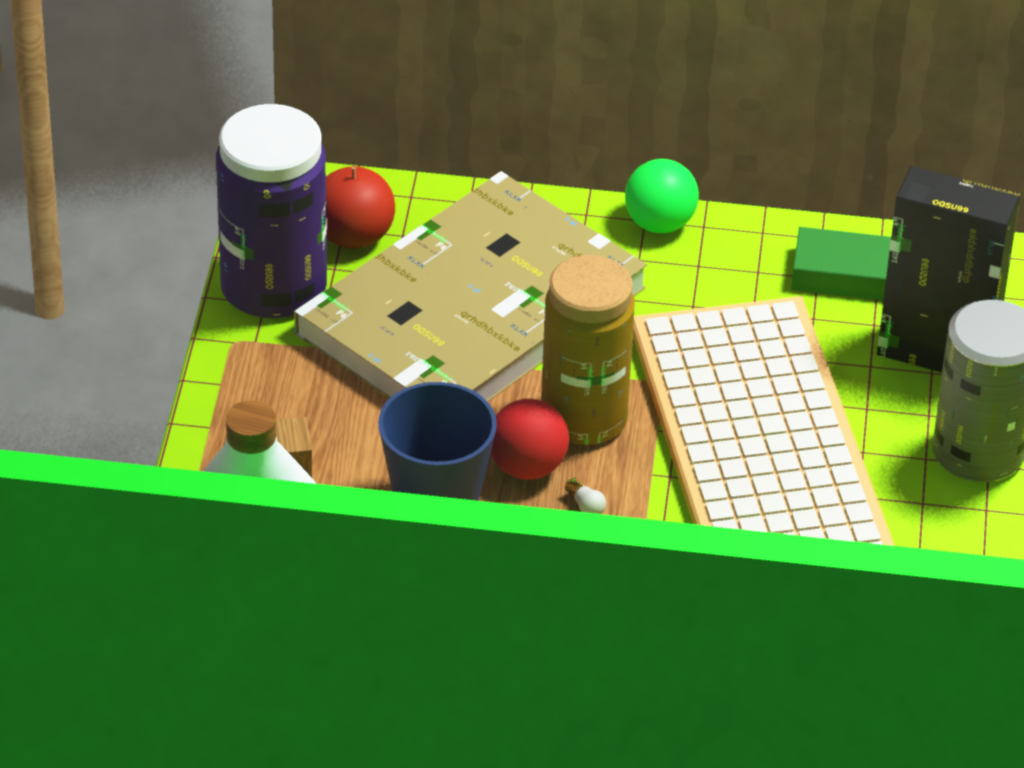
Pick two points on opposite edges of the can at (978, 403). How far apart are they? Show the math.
Physical size: about 13.1 cm
Edges: (978, 302), (978, 481)
Apparent size = 481 - 302 = 179 px
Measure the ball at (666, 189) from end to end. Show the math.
Physical size: about 5.4 cm
Edges: (635, 221), (687, 170)
Apparent size = sqrt((687 - 635)^2 + (221 - 170)^2) = 73 px
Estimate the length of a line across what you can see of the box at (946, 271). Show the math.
Physical size: about 8.5 cm
Edges: (888, 263), (1006, 281)
Apparent size = sqrt((1006 - 888)^2 + (281 - 263)^2) = 119 px
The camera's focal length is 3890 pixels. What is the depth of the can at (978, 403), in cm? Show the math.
Distance = focal length * physical size / apparent size = 3890 * 13.1 / 179 = 284.7 cm
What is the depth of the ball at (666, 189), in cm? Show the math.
Distance = focal length * physical size / apparent size = 3890 * 5.4 / 73 = 287.8 cm
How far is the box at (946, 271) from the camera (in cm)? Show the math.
Distance = focal length * physical size / apparent size = 3890 * 8.5 / 119 = 277.9 cm
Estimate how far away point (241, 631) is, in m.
2.109
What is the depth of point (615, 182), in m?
3.232
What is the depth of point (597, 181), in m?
3.234
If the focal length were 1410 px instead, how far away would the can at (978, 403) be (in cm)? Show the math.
Distance = focal length * physical size / apparent size = 1410 * 13.1 / 179 = 103.2 cm
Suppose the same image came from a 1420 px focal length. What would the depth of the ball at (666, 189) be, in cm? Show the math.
Distance = focal length * physical size / apparent size = 1420 * 5.4 / 73 = 105.0 cm
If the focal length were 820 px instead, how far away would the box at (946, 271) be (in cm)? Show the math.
Distance = focal length * physical size / apparent size = 820 * 8.5 / 119 = 58.6 cm
